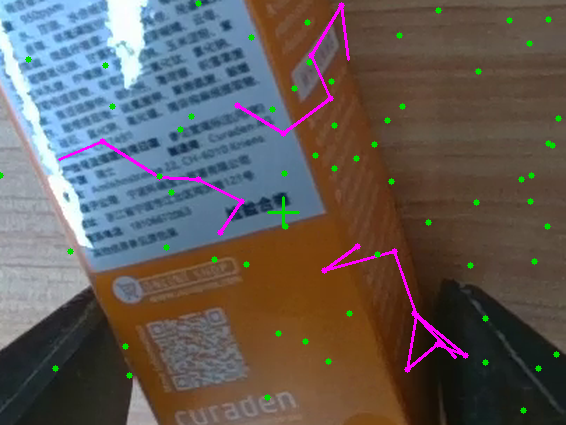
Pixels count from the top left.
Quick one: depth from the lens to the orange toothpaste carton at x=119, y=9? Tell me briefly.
Around 10.1 cm.
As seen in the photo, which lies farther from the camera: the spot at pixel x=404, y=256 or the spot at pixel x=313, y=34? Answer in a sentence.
The spot at pixel x=404, y=256 is further away.
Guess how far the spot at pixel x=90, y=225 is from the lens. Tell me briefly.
11.3 cm from the camera.
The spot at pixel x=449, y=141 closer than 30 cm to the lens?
yes
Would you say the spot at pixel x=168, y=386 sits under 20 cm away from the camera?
yes
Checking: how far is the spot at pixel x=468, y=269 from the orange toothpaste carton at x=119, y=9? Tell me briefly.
Approximately 7.6 cm.
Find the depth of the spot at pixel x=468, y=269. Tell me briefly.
Around 14.9 cm.
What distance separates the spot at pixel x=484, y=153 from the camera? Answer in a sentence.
It's roughly 14.0 cm from the lens.
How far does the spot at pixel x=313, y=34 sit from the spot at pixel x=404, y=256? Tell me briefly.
Around 4.1 cm, point to point.
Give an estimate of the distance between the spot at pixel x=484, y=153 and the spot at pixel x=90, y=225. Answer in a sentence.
They're about 6.3 cm apart.
